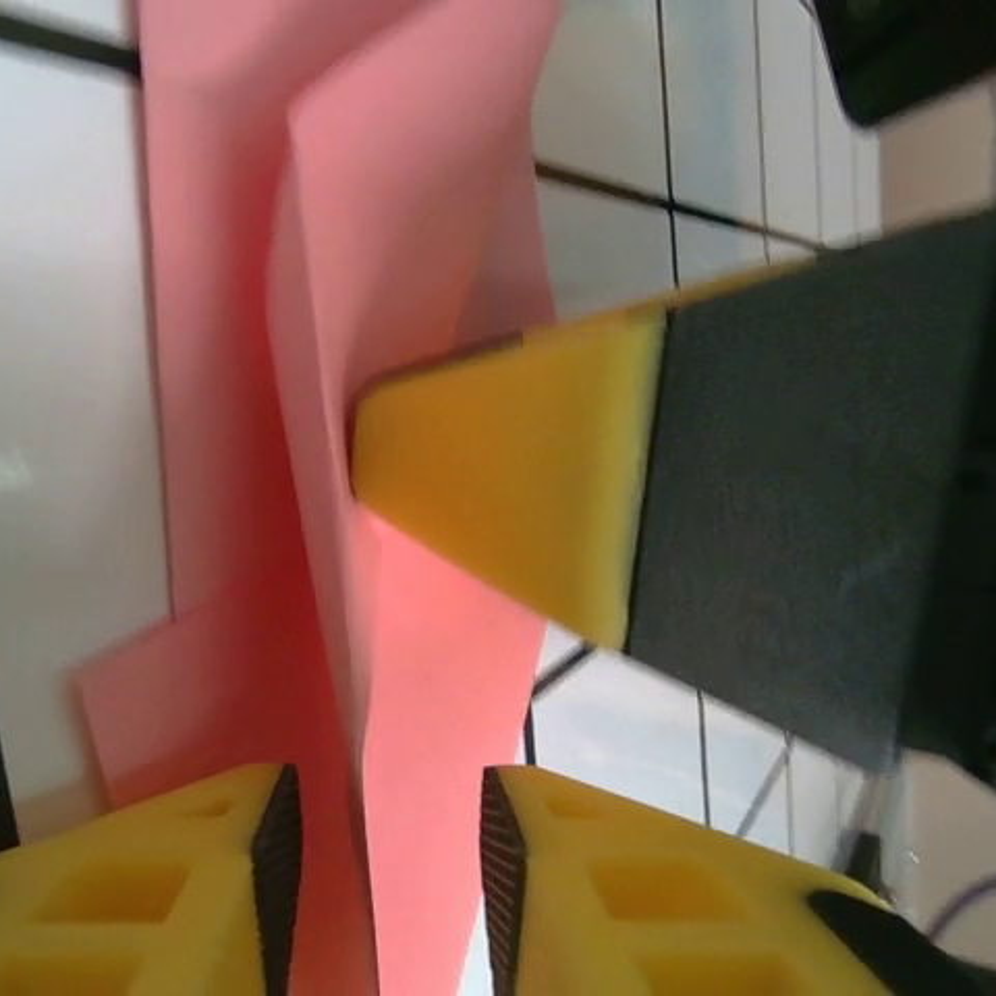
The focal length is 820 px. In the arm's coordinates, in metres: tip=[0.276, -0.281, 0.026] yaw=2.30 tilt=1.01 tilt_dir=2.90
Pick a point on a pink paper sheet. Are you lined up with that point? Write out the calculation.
Pink paper sheet: at (324, 648)
Spot straight below the gripper: (274, 772)
Gap right in the image ≈ 0.008 m
Gap up in the image ≈ 0.015 m
Image right, in the arm's axes = (cos(yaw), sin(yaw)) = (cos(2.30), sin(2.30)) = (-0.666, 0.746)
Image up, in the arm's axes = (-sin(yaw), cos(yaw)) = (-0.746, -0.666)
Move = gap right * image right + gap up * image up = 0.008 * (-0.666, 0.746) + 0.015 * (-0.746, -0.666) = (-0.017, -0.004) m
Target = tip + move = (0.276, -0.281) + (-0.017, -0.004) = (0.259, -0.285) m
Distance to move = sqrt((-0.017)^2 + (-0.004)^2) = 0.017 m
Lined up (within 0.02 m)? 0.017 < 0.02, so yes
